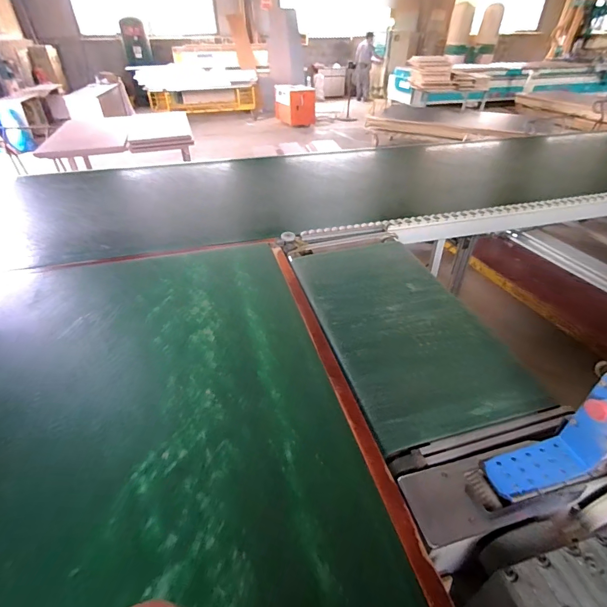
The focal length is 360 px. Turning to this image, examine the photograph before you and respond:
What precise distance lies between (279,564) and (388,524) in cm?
21.2

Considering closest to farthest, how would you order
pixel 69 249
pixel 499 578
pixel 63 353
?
pixel 499 578 < pixel 63 353 < pixel 69 249

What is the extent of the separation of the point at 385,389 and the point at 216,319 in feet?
1.853

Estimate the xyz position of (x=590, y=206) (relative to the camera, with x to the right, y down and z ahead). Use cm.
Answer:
(151.1, -51.0, 188.9)

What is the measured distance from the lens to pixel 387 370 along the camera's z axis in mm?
966

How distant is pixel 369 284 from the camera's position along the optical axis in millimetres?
1298

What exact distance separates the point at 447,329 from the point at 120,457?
0.940m

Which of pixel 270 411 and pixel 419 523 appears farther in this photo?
pixel 270 411

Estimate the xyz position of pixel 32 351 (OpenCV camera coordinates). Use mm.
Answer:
(-787, 141, 1045)

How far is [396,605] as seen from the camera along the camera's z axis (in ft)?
1.945

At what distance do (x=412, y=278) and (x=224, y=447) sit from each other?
884mm

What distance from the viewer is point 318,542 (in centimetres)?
65.7

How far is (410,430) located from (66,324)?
1.071 meters

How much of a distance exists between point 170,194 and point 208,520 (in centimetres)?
190.6

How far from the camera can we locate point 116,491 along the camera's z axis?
728 mm

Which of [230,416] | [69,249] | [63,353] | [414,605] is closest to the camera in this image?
[414,605]

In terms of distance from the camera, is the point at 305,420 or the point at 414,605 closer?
the point at 414,605

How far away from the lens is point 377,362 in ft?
3.246

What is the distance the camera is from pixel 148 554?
63.9cm

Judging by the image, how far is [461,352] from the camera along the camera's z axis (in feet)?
3.371

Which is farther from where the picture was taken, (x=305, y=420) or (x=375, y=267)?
(x=375, y=267)

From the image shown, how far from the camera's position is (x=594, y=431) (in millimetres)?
679

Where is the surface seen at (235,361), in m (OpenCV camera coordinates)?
(-0.192, 0.165, 1.014)
